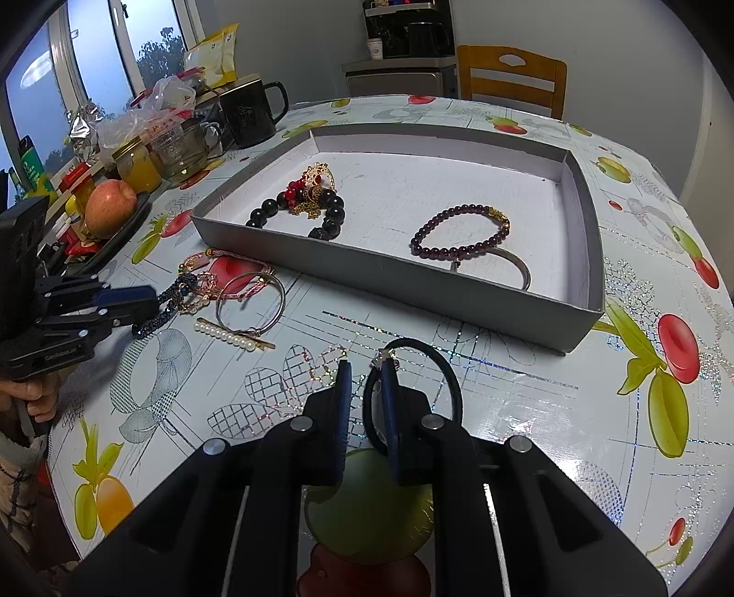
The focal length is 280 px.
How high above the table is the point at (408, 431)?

It's 40 millimeters up.

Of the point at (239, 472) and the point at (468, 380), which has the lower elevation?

The point at (468, 380) is lower.

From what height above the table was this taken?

It's 123 millimeters up.

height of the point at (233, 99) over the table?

It's 97 millimeters up.

